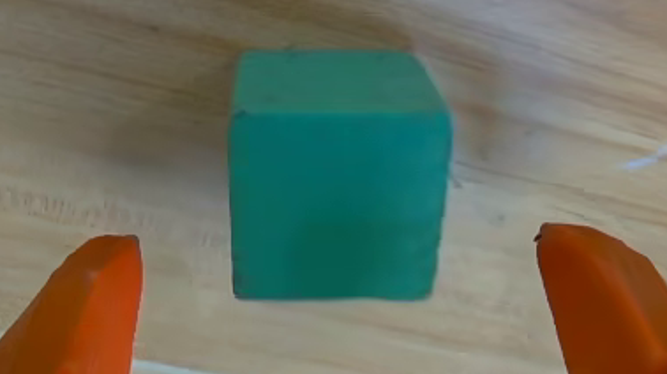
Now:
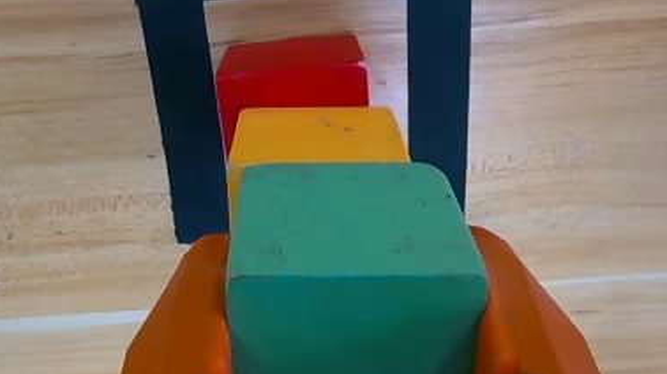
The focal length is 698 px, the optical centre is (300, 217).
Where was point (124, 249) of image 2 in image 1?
out of view
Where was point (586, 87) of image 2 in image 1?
out of view
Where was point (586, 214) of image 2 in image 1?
out of view
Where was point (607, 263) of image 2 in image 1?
out of view
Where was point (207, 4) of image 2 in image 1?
out of view
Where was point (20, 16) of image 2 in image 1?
out of view
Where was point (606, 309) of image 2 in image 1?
out of view
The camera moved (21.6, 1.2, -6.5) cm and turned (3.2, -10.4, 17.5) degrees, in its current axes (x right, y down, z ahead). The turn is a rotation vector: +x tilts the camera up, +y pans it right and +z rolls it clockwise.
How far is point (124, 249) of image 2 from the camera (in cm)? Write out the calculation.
Match in image 1: out of view, so can't triangulate
Depth by eye ≈ 24.9 cm
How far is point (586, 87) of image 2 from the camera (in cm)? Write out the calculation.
Match in image 1: out of view, so can't triangulate
Depth by eye ≈ 22.5 cm
